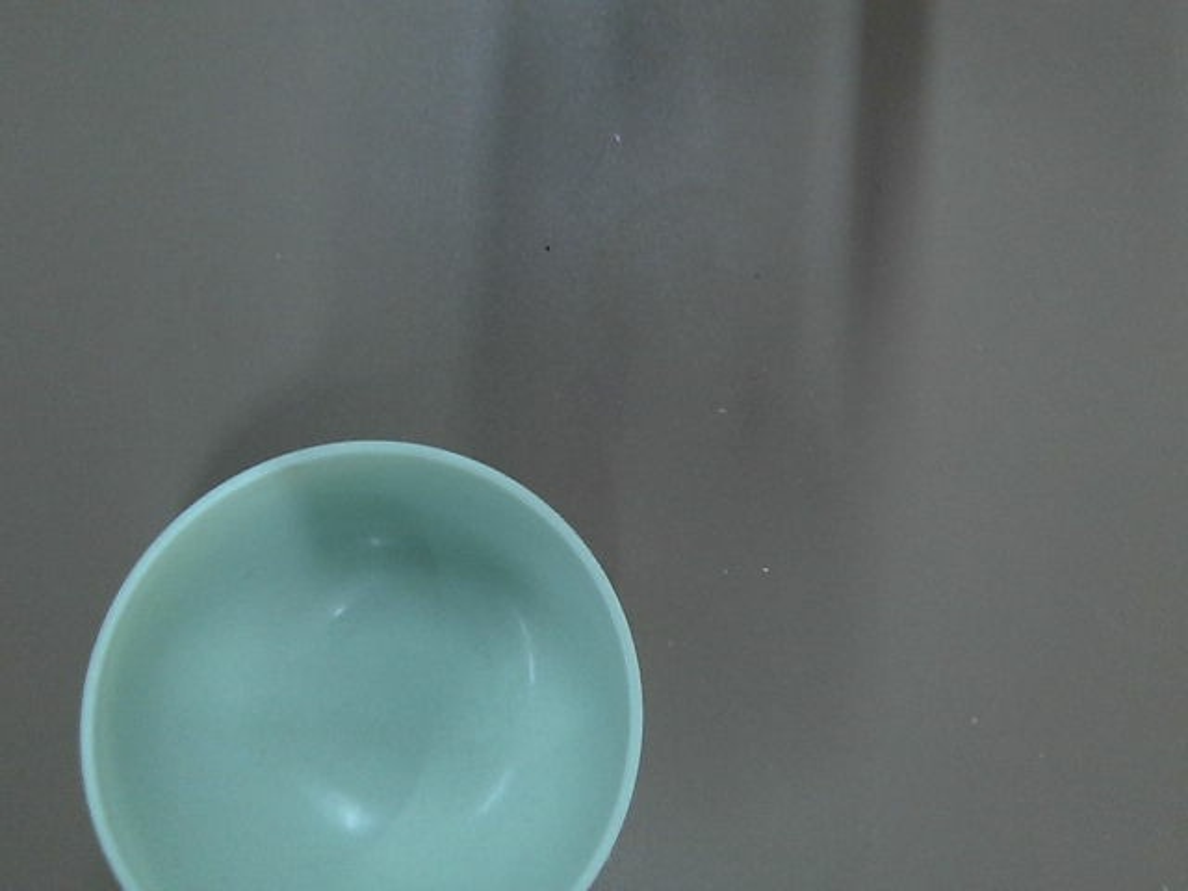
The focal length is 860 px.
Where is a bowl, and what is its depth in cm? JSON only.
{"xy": [364, 669], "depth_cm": 26.0}
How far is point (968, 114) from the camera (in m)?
0.295
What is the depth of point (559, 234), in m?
0.282
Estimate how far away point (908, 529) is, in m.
0.281
